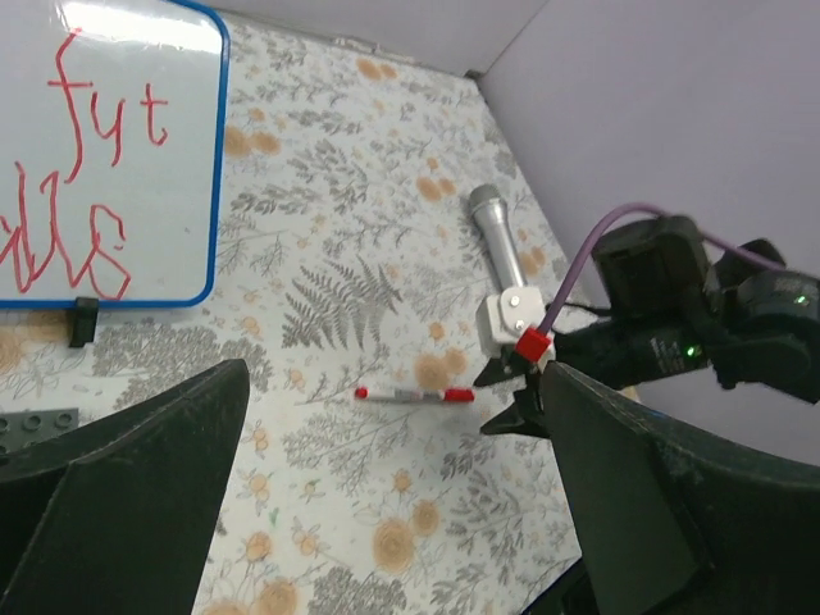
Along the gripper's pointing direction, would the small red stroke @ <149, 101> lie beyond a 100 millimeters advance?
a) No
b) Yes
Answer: b)
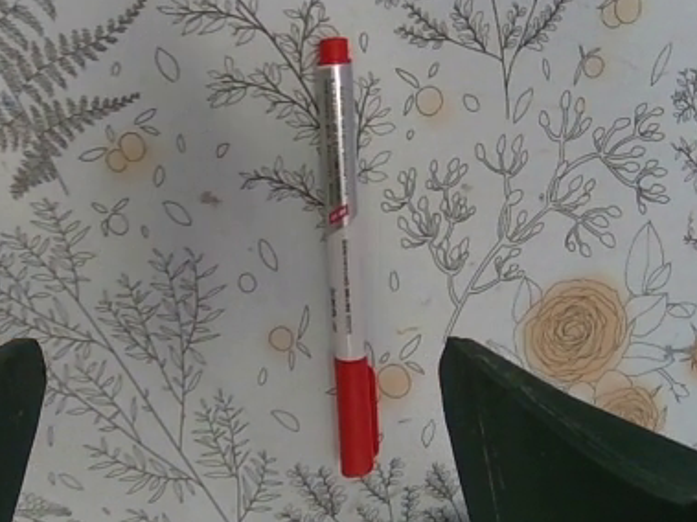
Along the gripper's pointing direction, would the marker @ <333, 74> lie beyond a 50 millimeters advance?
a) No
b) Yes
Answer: b)
